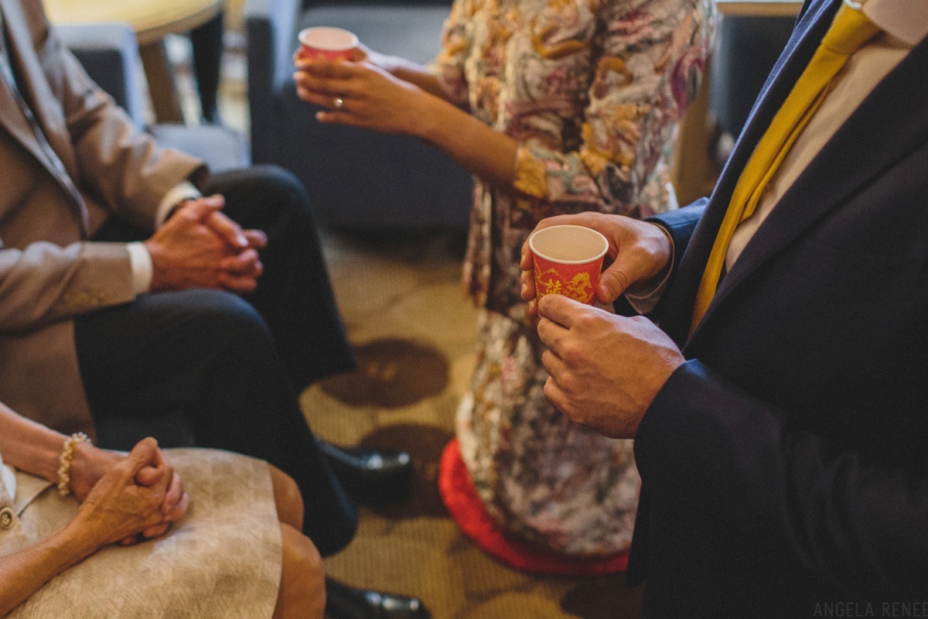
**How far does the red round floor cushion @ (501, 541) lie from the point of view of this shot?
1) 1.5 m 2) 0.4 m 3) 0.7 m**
1

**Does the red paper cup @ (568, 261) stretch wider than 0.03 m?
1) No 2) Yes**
2

